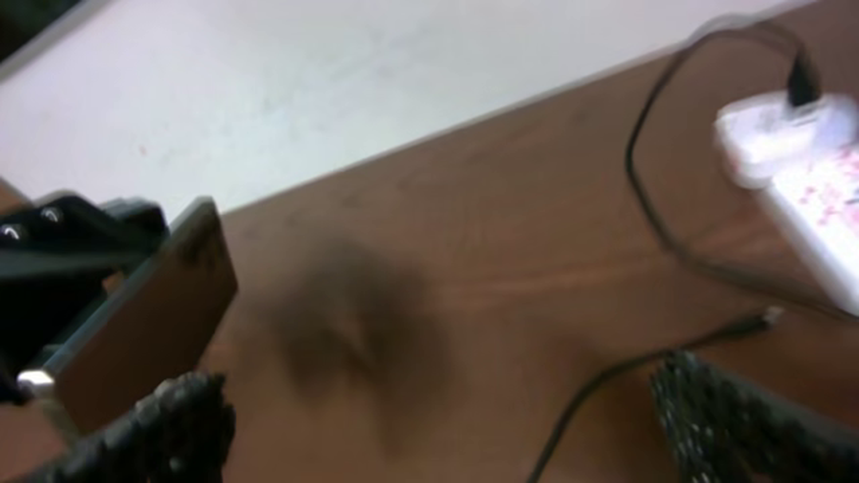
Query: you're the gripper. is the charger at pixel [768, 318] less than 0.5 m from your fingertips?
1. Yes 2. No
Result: 1
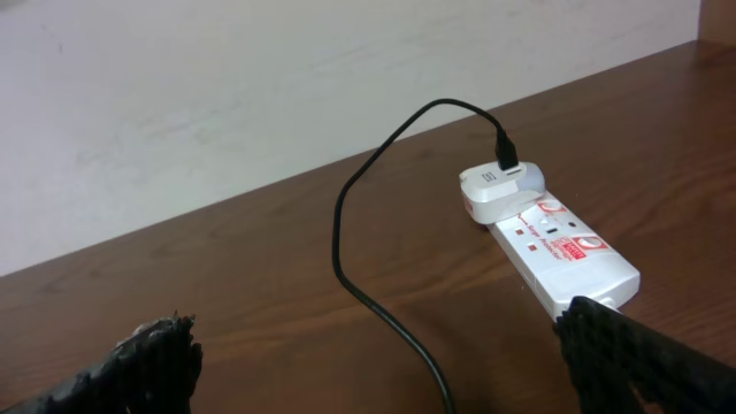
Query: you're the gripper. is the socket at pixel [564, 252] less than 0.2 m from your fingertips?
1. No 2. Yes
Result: 1
